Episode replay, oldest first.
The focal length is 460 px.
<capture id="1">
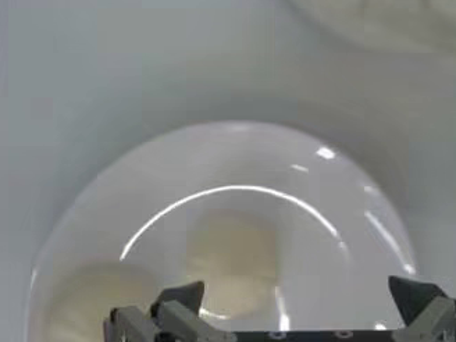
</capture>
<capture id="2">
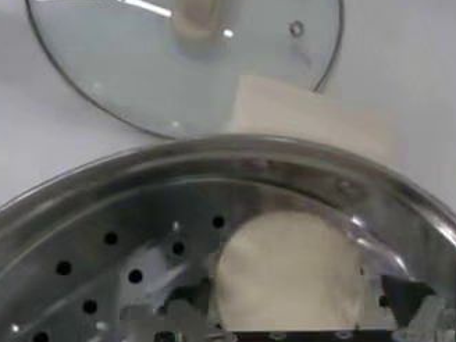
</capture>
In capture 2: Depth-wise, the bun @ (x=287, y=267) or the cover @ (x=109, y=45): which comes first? The bun is closer to the camera.
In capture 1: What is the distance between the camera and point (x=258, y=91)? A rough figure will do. About 15 inches.
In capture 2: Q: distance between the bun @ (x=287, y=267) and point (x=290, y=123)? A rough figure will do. Around 3 inches.
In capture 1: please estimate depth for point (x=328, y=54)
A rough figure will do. About 15 inches.
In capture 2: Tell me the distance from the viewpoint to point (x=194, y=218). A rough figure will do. The depth is 9 inches.
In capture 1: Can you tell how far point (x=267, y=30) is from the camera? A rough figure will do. It's about 15 inches away.
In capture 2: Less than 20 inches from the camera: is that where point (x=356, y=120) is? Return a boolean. True
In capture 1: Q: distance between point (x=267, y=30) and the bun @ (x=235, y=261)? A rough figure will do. ~8 inches
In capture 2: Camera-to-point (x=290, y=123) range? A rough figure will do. Maybe 8 inches.
